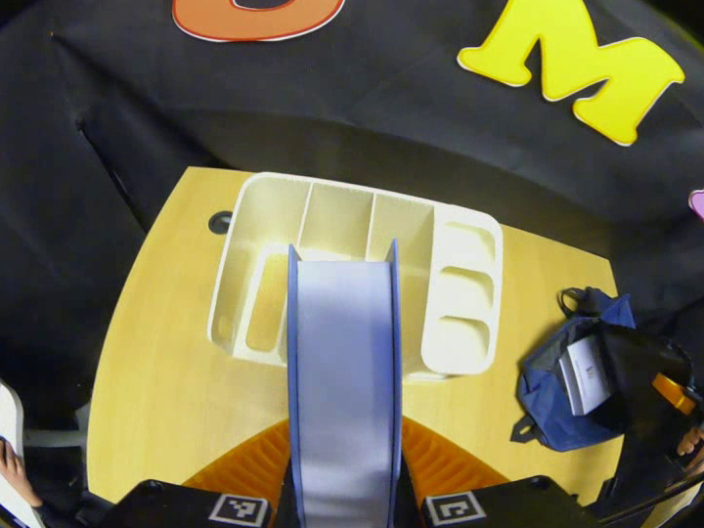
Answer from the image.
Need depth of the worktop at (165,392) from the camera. 369mm.
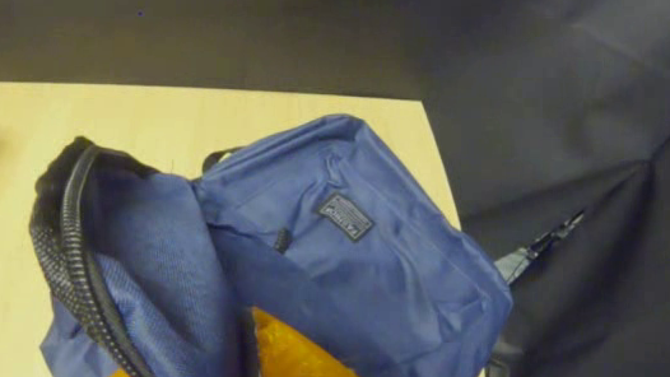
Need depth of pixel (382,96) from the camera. 559mm.
